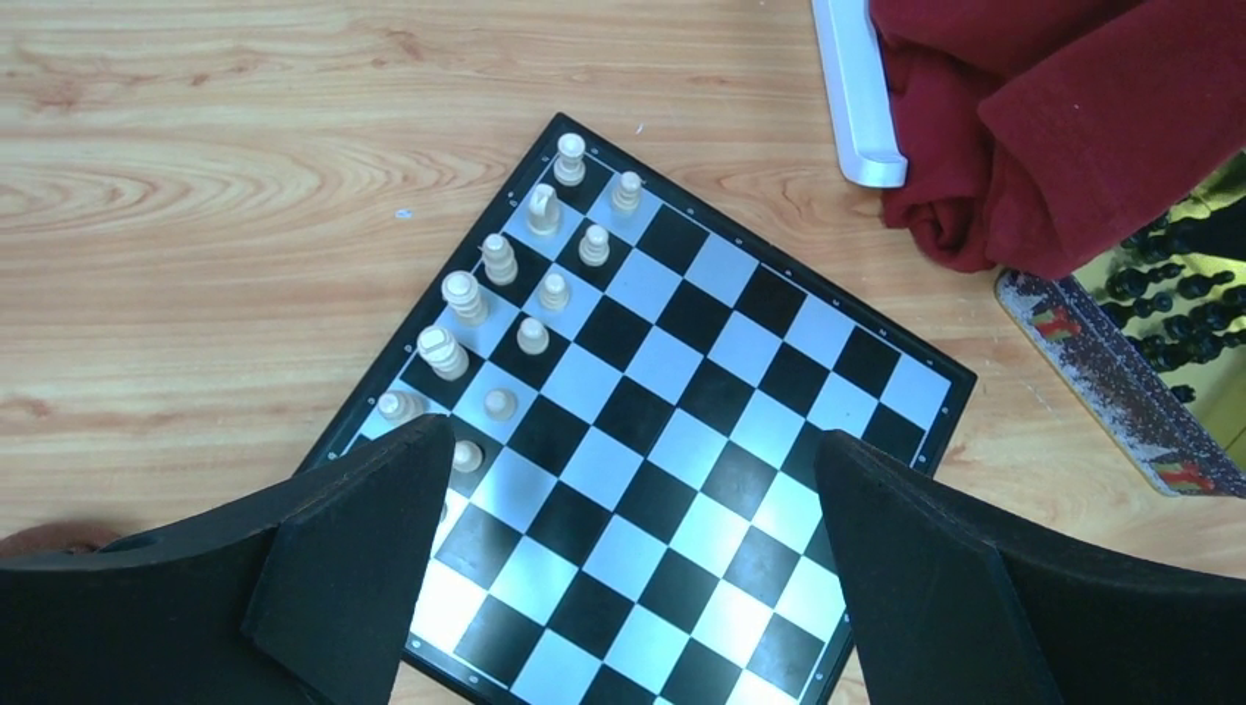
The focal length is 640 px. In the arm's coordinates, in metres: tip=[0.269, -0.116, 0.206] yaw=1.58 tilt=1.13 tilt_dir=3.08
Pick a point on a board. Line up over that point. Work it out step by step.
Board: at (634, 583)
Going straight down, the gripper lands at: (587, 480)
Gap right in the picture ≈ 0.026 m
Gap up in the picture ≈ -0.049 m
Picture right, in the arm's axes = (cos(yaw), sin(yaw)) = (cos(1.58), sin(1.58)) = (-0.009, 1.000)
Picture up, in the arm's axes = (-sin(yaw), cos(yaw)) = (-1.000, -0.009)
Move = gap right · picture right + gap up · picture up = 0.026 · (-0.009, 1.000) + (-0.049) · (-1.000, -0.009) = (0.049, 0.026) m
Target = tip + move = (0.269, -0.116) + (0.049, 0.026) = (0.318, -0.090) m
Distance to move = √(0.049² + 0.026²) = 0.055 m
Lined up to begin with (within 0.02 m)? 0.055 ≥ 0.02, so no
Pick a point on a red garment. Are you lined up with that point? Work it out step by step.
Red garment: at (1070, 99)
Going straight down, the gripper lands at: (587, 480)
Gap right in the picture ≈ 0.196 m
Gap up in the picture ≈ 0.160 m
Picture right, in the arm's axes = (cos(yaw), sin(yaw)) = (cos(1.58), sin(1.58)) = (-0.009, 1.000)
Picture up, in the arm's axes = (-sin(yaw), cos(yaw)) = (-1.000, -0.009)
Move = gap right · picture right + gap up · picture up = 0.196 · (-0.009, 1.000) + 0.160 · (-1.000, -0.009) = (-0.162, 0.195) m
Target = tip + move = (0.269, -0.116) + (-0.162, 0.195) = (0.107, 0.079) m
Distance to move = √((-0.162)² + 0.195²) = 0.254 m
Lined up (within 0.02 m)? 0.254 ≥ 0.02, so no
